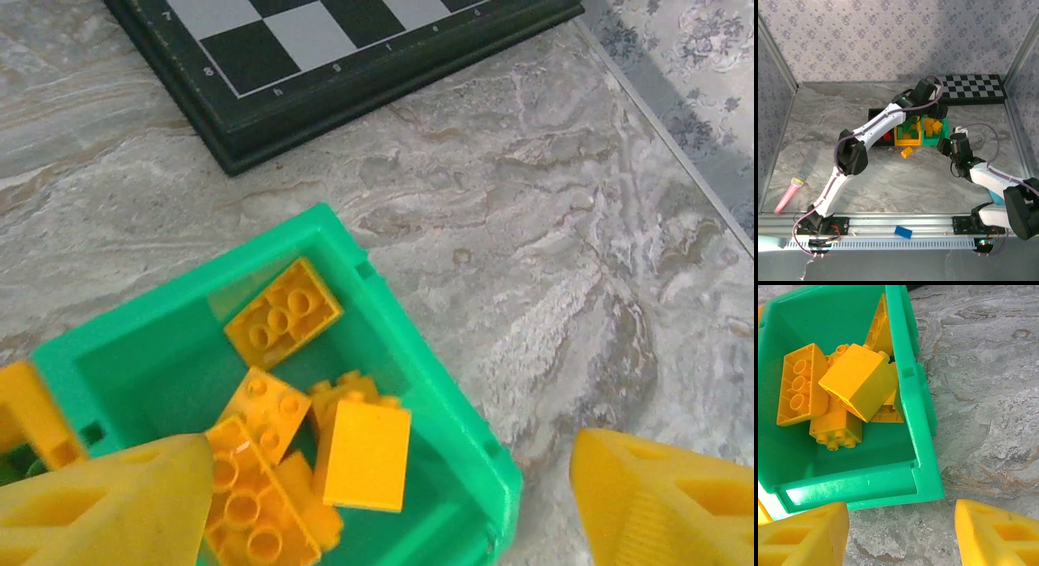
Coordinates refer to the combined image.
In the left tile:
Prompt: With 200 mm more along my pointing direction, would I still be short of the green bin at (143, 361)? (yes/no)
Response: no

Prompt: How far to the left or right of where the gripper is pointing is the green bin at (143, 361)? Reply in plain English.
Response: Around 103 mm left.

